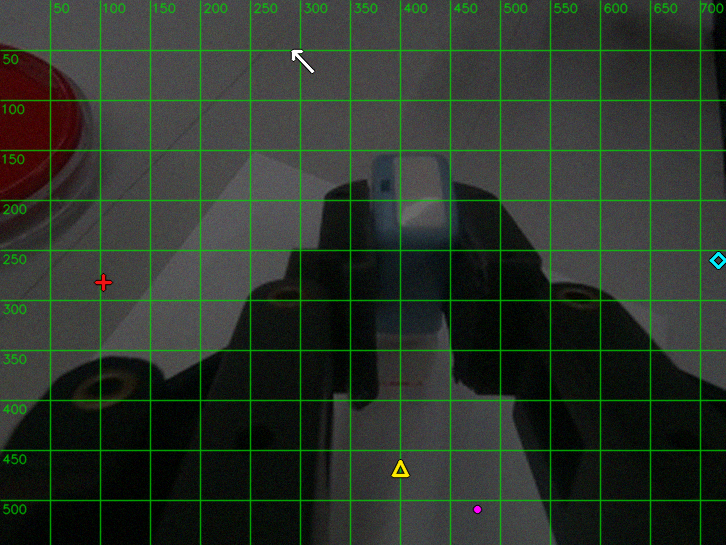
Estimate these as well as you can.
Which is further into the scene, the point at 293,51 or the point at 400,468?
point at 293,51

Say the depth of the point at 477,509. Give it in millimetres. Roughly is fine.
119

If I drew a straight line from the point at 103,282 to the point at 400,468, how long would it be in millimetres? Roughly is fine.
94

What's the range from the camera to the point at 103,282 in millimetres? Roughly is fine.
136

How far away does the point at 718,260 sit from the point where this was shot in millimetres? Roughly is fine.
182

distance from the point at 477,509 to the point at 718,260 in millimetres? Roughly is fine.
138

